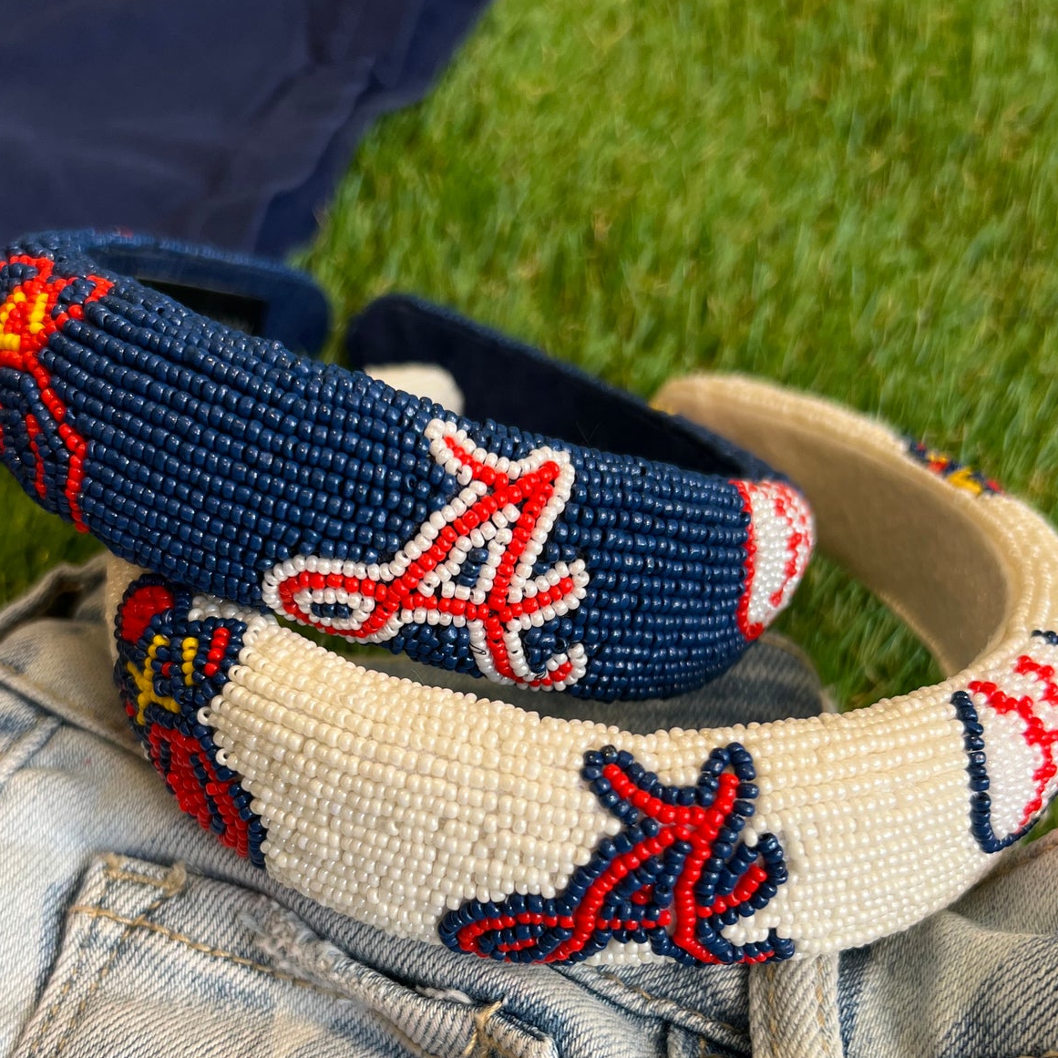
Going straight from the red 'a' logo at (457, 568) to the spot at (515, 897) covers 2 inches.
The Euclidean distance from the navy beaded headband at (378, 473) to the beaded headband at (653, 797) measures 2 inches.
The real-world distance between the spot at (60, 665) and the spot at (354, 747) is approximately 3 inches.
